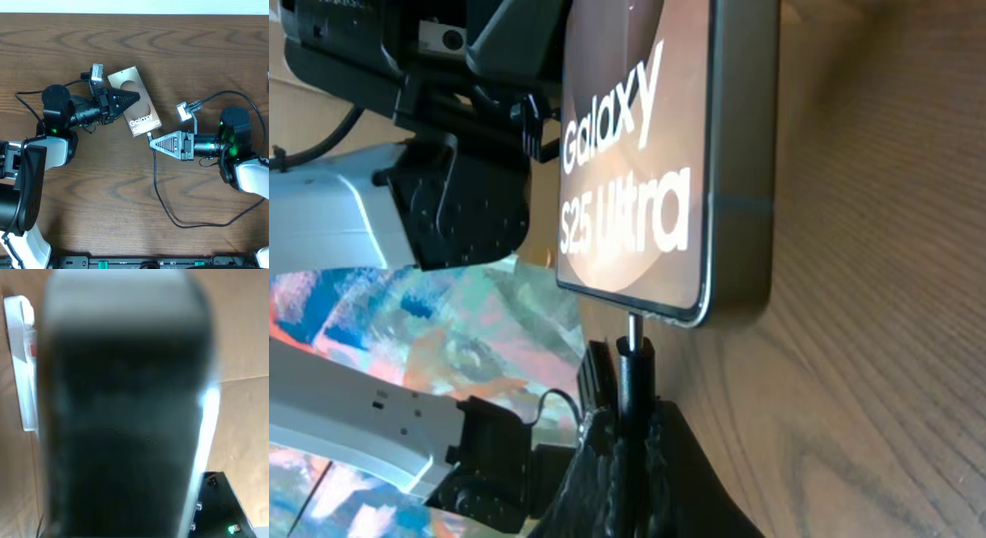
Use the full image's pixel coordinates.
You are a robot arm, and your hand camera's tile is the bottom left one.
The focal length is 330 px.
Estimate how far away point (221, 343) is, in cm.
86.4
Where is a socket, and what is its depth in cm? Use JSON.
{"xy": [18, 359], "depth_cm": 50.2}
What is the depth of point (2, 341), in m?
0.474
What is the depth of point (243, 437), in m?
0.895
